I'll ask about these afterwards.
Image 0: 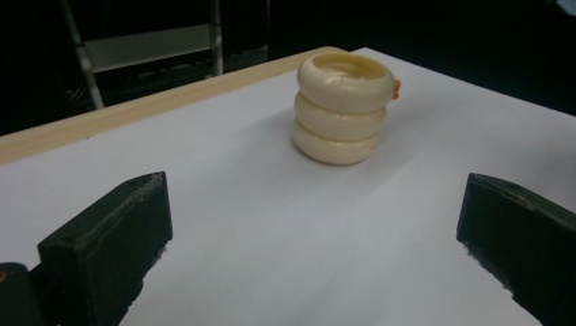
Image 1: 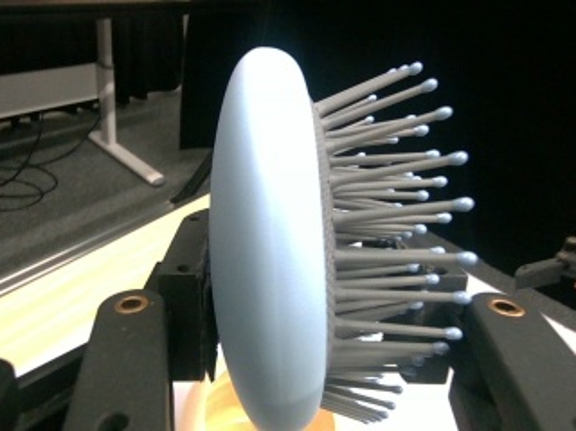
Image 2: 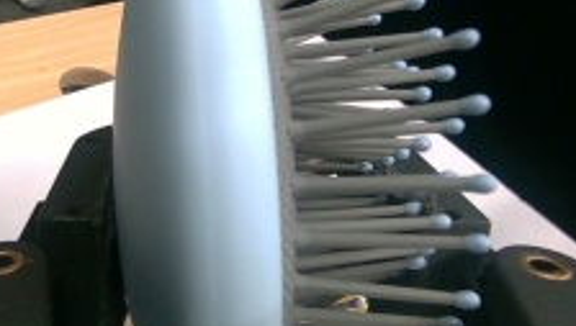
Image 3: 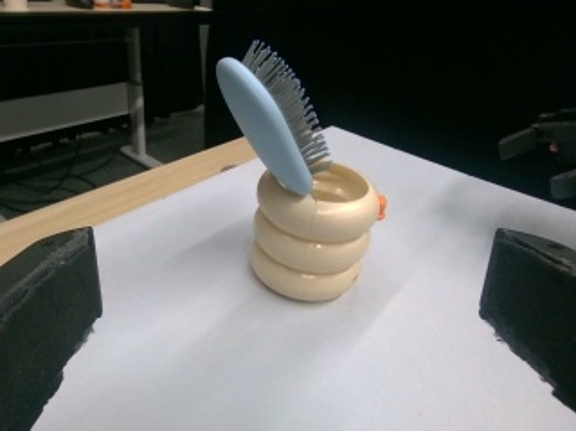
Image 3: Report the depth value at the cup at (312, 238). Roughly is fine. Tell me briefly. About 12 in from the camera.
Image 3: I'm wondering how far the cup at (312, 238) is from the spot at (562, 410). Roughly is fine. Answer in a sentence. I get 9 in.
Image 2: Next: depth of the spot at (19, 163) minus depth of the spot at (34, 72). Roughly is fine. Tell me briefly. Approximately -3 in.
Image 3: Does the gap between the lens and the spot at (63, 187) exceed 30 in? Yep.
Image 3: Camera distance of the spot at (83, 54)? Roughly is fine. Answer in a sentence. The camera is 62 in from the spot at (83, 54).
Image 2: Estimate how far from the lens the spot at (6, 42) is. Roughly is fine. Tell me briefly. Roughly 14 in from the viewpoint.
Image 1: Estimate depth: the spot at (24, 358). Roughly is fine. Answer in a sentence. The spot at (24, 358) sits about 12 in away.
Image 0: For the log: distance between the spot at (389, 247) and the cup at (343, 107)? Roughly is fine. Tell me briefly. 5 in
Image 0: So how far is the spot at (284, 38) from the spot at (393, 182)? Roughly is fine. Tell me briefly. Just about 58 in.
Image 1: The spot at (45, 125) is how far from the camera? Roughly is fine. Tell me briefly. Maybe 70 in.
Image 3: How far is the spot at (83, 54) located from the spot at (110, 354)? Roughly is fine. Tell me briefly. 66 in or so.
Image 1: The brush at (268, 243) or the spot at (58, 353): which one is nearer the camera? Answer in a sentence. It's the brush at (268, 243).
